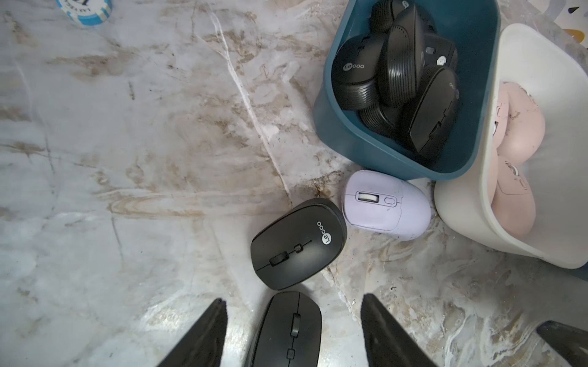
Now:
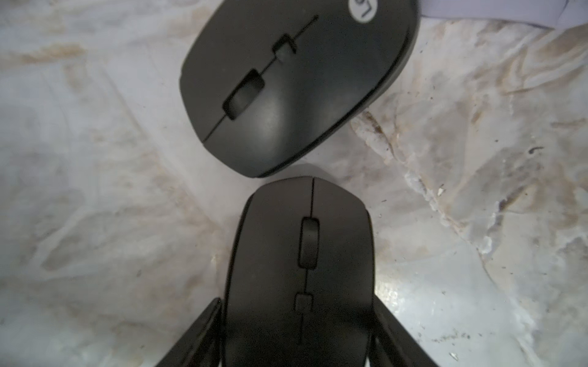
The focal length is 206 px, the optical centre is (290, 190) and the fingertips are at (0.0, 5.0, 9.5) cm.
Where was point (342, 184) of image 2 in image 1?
[310, 295]
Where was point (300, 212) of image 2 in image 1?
[292, 310]
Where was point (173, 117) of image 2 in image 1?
[238, 251]
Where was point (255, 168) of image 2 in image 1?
[277, 286]
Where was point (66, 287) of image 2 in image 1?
[157, 336]
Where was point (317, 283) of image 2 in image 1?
[297, 345]
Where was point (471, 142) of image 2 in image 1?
[367, 281]
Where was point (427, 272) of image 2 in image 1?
[345, 344]
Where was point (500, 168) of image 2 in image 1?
[379, 294]
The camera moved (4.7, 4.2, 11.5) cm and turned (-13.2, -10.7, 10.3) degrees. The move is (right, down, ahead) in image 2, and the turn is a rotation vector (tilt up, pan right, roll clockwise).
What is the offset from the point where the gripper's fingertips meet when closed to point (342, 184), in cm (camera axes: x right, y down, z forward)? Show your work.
Match in image 1: (310, 295)
Lens distortion: small, but non-square pixels can throw off triangulation
Estimated depth ≈ 9.8 cm
Right of the camera = (x - centre x) · depth / focal length = (342 - 290) · 9.8 / 206 = 2.5 cm
Down from the camera = (y - centre y) · depth / focal length = (184 - 190) · 9.8 / 206 = -0.3 cm
Offset = (right, down, depth) - fingertips = (2.5, -0.3, 9.8) - (0.0, 5.0, 9.5) = (2.5, -5.3, 0.3) cm
Between the fingers? no
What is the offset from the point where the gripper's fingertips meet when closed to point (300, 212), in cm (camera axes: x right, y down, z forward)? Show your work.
Match in image 1: (292, 310)
Lens distortion: small
With the camera's turn undone = (292, 310) rotated by (13.2, 10.7, -10.3) degrees = (345, 250)
Shift in x = 345 - 300 = 45 px
Pixels from centre = 345 - 290 = 55 px
Depth = (focal length · move right - pixels from centre · move ahead) / shift = (206 · 4.7 - 55 · 11.5) / 45 = (968.2 - 632.5) / 45 = 335.7 / 45 = 7.5 cm
Right of the camera = (x - centre x) · depth / focal length = (300 - 290) · 7.5 / 206 = 0.4 cm
Down from the camera = (y - centre y) · depth / focal length = (212 - 190) · 7.5 / 206 = 0.8 cm
Offset = (right, down, depth) - fingertips = (0.4, 0.8, 7.5) - (0.0, 5.0, 9.5) = (0.4, -4.2, -2.0) cm
Between the fingers? no
